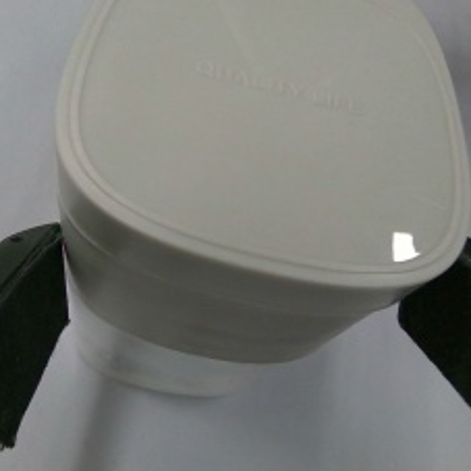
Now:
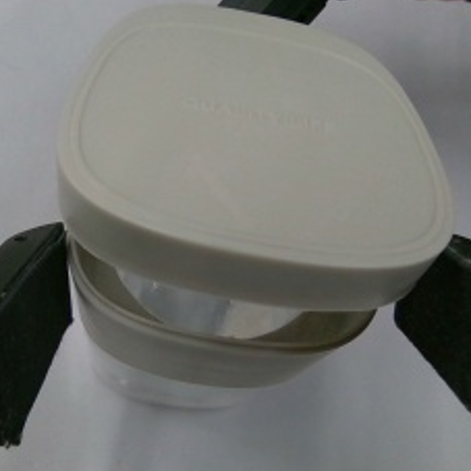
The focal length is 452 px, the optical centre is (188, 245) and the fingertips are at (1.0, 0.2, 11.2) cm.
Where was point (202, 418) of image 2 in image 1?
[194, 407]
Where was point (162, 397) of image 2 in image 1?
[152, 381]
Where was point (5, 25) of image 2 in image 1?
out of view
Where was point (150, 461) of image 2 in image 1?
[139, 452]
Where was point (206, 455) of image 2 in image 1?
[199, 446]
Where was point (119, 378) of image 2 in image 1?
[104, 353]
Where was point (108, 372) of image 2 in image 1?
[94, 349]
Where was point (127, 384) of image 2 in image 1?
[112, 360]
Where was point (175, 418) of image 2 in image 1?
[165, 405]
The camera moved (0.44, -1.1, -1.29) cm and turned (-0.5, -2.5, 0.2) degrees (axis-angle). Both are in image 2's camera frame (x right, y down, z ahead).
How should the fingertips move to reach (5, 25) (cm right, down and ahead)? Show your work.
Same point in image 1: out of view, so can't triangulate
Depth ≈ 26.2 cm
Right of the camera ≈ -10.8 cm
Down from the camera ≈ -12.8 cm
Offset = (right, down, depth) - fingertips = (-10.8, -12.8, 26.2) - (1.0, 0.2, 11.2) = (-11.8, -13.0, 15.0) cm
Would closing now pinch that exact spot? no
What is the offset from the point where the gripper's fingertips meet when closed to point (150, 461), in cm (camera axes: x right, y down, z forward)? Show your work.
Same point in image 1: (139, 452)
Lens distortion: small
With the camera's turn undone = (139, 452) rotated by (0.5, 2.5, -0.2) degrees = (160, 447)
Disparity in y = 447 - 461 = -14 px
Pixels from centre = 447 - 245 = 202 px
Depth = (focal length × move down - pixels from centre × move ahead) / disparity = (452 × (-1.1) - 202 × (-1.29)) / (-14) = (-497.2 - (-260.58)) / (-14) = -236.62 / (-14) = 16.9 cm
Right of the camera = (x - centre x) × depth / focal length = (150 - 188) × 16.9 / 452 = -1.4 cm
Down from the camera = (y - centre y) × depth / focal length = (461 - 245) × 16.9 / 452 = 8.1 cm
Offset = (right, down, depth) - fingertips = (-1.4, 8.1, 16.9) - (1.0, 0.2, 11.2) = (-2.4, 7.9, 5.7) cm
Would closing now pinch that exact spot? no
